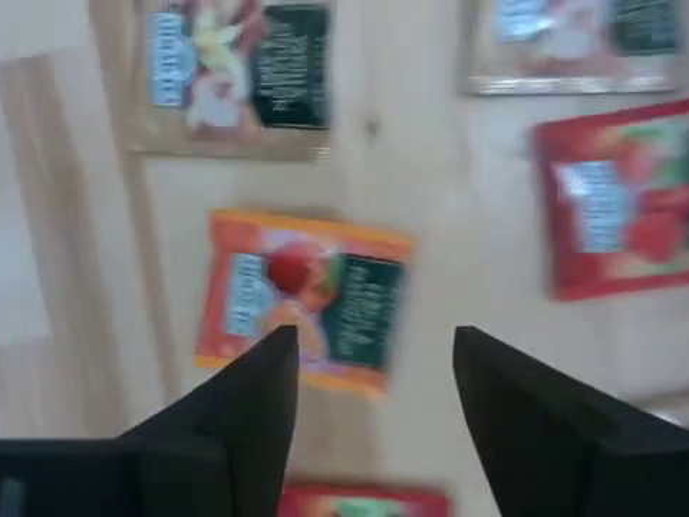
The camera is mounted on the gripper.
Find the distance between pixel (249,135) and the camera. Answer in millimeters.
172 mm.
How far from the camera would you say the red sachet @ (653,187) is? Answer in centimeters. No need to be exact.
16 cm.
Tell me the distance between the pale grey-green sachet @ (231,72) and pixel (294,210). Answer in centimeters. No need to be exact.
6 cm.
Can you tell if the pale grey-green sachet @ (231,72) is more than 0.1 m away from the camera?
Yep.
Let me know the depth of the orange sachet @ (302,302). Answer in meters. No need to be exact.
0.18 m.
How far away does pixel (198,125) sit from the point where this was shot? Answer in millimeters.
172 mm.
